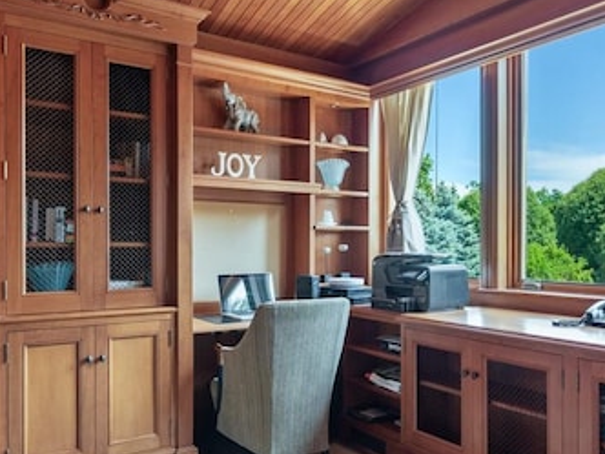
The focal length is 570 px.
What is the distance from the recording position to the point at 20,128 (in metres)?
2.92

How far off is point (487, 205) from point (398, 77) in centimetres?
110

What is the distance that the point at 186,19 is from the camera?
3.26 metres

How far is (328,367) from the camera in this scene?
3.13 metres

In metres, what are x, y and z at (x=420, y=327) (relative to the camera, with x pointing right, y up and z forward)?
(0.64, -0.54, 3.01)

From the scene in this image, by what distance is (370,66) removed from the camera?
4.27m

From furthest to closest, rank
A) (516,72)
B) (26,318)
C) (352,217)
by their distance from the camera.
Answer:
(352,217), (516,72), (26,318)

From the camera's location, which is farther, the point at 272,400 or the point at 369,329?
the point at 369,329

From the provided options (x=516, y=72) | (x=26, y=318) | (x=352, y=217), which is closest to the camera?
(x=26, y=318)

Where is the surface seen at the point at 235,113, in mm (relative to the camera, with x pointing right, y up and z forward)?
(-408, 717, 3717)

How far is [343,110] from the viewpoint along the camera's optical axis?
4.38 meters

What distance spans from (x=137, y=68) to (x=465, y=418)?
2524mm

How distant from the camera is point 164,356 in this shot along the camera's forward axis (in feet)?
10.4

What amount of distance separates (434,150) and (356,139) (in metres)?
0.63

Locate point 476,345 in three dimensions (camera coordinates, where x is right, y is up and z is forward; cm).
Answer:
(85, -57, 266)

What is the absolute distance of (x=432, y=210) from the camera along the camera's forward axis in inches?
159

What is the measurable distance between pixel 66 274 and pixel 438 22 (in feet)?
8.62

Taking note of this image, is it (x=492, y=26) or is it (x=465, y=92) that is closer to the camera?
(x=492, y=26)

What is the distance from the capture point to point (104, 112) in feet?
10.2

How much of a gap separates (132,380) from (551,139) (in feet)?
8.88

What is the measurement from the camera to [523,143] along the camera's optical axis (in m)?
3.38

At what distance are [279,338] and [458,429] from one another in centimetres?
103

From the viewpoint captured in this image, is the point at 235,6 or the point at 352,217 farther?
the point at 352,217
